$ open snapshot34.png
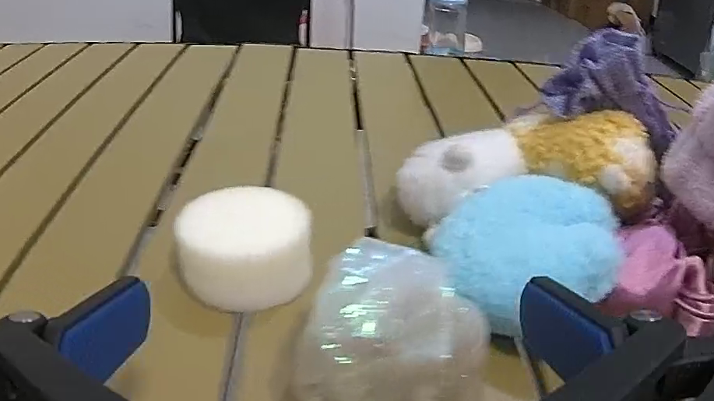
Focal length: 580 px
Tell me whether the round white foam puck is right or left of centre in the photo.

left

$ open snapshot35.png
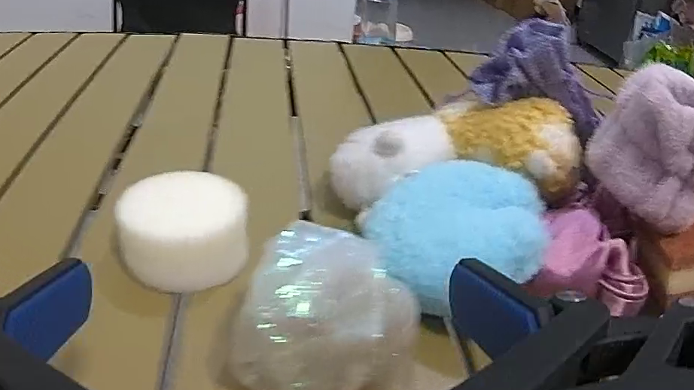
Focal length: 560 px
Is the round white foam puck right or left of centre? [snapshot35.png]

left

